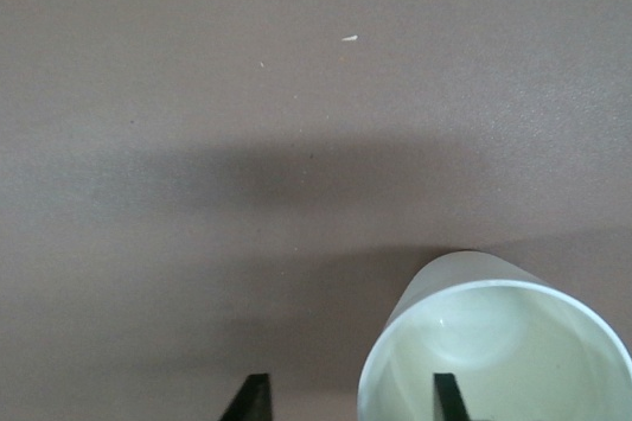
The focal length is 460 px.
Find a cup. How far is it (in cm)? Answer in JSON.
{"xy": [532, 357], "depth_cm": 18.1}
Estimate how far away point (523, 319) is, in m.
0.196
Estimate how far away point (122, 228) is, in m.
0.213
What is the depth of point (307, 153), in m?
0.200
